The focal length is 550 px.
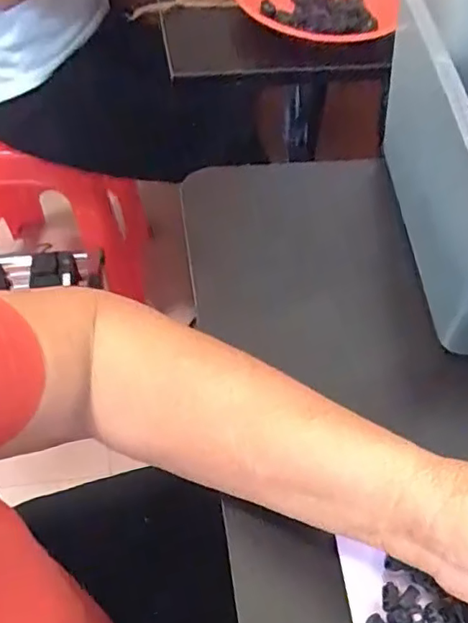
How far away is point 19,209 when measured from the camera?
146.9 cm

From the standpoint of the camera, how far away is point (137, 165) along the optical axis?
104.3cm

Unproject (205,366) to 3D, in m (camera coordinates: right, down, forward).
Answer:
(-0.014, 0.033, 0.288)

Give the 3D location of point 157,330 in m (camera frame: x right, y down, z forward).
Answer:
(-0.042, 0.016, 0.309)

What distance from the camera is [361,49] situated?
64.3 cm

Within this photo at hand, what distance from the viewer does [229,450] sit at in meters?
0.264

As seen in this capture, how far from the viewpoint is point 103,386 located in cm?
29.5

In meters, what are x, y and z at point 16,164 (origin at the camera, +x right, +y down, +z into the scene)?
(-0.362, -0.225, 1.002)

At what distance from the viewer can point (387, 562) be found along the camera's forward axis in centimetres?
28.8

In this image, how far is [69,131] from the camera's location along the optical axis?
98.1cm

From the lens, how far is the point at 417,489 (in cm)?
21.4

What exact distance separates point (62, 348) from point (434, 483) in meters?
0.196

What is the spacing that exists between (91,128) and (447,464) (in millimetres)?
903

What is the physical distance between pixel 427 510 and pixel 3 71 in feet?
2.960

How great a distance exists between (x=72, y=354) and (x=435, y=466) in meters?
0.189

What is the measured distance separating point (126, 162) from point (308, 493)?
0.878 m

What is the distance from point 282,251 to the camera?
2.002 feet

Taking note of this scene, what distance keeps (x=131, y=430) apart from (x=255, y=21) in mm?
526
